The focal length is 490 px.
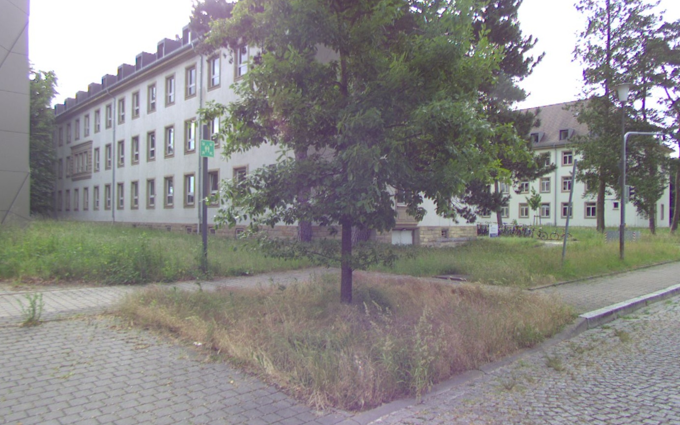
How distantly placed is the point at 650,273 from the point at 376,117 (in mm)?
10674

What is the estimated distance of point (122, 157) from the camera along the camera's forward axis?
38.6 metres

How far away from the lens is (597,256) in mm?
15212

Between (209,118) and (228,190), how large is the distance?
143cm

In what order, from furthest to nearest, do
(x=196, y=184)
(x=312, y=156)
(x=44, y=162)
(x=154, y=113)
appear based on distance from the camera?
(x=44, y=162)
(x=154, y=113)
(x=196, y=184)
(x=312, y=156)

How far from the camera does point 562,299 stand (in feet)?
26.2

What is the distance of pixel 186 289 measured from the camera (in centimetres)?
917

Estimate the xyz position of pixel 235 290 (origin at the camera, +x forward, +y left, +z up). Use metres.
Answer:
(8.60, 1.89, -1.36)

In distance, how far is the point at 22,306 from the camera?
6.41 m

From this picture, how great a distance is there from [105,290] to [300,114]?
5050 millimetres

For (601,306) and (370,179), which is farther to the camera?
(601,306)

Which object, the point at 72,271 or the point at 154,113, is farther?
the point at 154,113

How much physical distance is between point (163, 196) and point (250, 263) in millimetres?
23653

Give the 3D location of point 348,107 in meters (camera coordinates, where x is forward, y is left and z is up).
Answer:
(6.81, -0.10, 1.40)

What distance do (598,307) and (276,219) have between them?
5.46 meters

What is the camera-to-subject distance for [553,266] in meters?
12.1

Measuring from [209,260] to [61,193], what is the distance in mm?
47427

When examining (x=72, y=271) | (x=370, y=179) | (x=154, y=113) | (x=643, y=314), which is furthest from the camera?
(x=154, y=113)

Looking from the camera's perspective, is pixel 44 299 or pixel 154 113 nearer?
pixel 44 299

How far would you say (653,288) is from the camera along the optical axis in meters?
10.8

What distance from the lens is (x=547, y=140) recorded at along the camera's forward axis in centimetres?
7257

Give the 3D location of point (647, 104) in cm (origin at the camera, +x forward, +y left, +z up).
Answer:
(4236, -2495, 851)

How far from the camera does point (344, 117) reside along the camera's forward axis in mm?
6287
